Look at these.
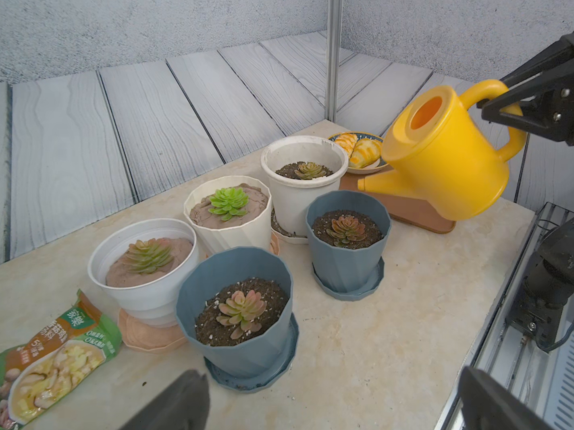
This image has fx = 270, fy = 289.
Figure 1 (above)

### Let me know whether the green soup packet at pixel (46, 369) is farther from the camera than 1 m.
No.

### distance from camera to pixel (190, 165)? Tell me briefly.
It's roughly 0.737 m from the lens.

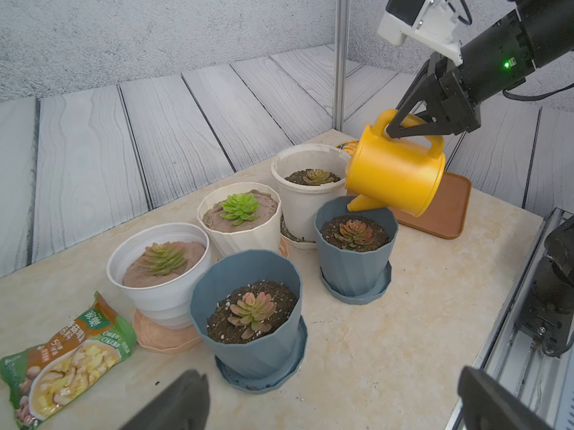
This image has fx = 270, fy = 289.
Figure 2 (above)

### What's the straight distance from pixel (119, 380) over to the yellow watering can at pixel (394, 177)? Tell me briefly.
Looks like 0.458 m.

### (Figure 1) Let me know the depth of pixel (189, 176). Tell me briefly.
Somewhere near 0.751 m.

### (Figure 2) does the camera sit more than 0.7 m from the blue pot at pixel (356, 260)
No.

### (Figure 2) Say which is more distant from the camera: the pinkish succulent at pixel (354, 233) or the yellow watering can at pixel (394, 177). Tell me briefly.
It would be the pinkish succulent.

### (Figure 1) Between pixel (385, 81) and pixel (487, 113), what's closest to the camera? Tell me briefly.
Pretty sure it's pixel (487, 113).

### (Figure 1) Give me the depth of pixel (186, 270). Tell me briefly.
Pixel (186, 270) sits about 0.387 m away.

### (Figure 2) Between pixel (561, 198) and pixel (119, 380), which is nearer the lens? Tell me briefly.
Pixel (119, 380), by the look of it.

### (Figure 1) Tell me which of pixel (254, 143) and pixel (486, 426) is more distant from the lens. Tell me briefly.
I think pixel (254, 143).

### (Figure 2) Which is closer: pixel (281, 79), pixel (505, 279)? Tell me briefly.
Pixel (505, 279) is nearer.

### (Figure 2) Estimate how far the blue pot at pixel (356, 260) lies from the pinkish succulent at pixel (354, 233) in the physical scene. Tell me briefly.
They're about 0.058 m apart.

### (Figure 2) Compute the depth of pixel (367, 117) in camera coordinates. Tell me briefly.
Close to 0.919 m.

